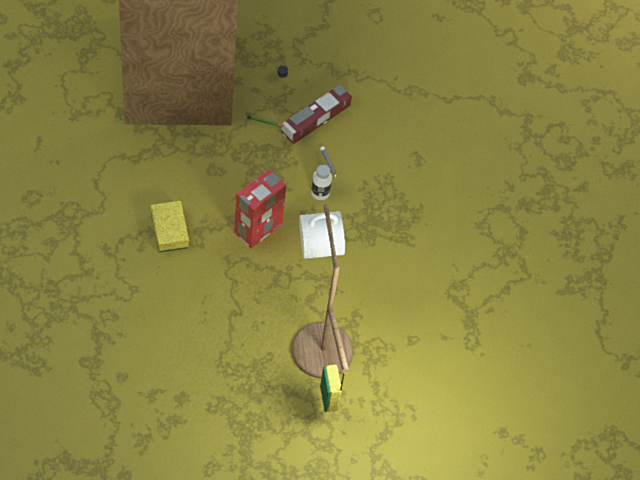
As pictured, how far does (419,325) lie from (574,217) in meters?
0.478

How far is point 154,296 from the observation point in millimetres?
3584

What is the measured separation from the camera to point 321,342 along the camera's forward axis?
350.8 centimetres

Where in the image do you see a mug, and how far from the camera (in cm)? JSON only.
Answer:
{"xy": [319, 235], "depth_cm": 335.3}

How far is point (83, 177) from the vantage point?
3.731 metres

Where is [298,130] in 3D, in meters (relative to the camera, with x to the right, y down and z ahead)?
(-0.050, -0.256, 3.795)

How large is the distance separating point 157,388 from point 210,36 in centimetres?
77.3

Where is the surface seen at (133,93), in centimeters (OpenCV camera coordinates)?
(-42.6, -33.5, 371.2)

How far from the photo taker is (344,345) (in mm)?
3541

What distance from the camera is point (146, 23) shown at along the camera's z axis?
3497 mm

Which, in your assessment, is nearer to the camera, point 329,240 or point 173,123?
point 329,240

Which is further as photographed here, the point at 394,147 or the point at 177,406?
the point at 394,147

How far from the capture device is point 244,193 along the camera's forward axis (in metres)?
3.544

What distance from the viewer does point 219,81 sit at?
12.095 feet

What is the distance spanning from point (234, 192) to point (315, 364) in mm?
480

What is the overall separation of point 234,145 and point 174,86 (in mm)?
215

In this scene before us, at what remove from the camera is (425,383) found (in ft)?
11.562

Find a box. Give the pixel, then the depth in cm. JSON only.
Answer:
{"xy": [259, 208], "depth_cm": 354.2}

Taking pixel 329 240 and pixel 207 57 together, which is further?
pixel 207 57
